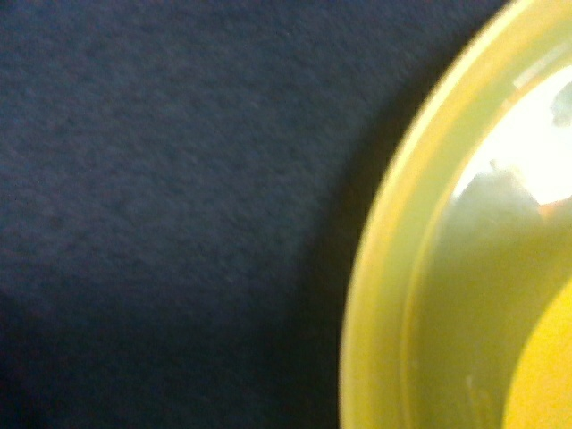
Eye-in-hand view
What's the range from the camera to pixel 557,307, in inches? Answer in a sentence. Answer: From the lens, pixel 557,307 is about 4.6 in away.
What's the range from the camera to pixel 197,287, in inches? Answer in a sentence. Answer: From the lens, pixel 197,287 is about 4.7 in away.
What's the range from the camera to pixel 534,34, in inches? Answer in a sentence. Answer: From the lens, pixel 534,34 is about 4.2 in away.
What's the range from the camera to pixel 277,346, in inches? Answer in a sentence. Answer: From the lens, pixel 277,346 is about 4.7 in away.
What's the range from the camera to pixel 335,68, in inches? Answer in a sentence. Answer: From the lens, pixel 335,68 is about 4.7 in away.
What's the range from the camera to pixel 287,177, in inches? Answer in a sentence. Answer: From the lens, pixel 287,177 is about 4.7 in away.
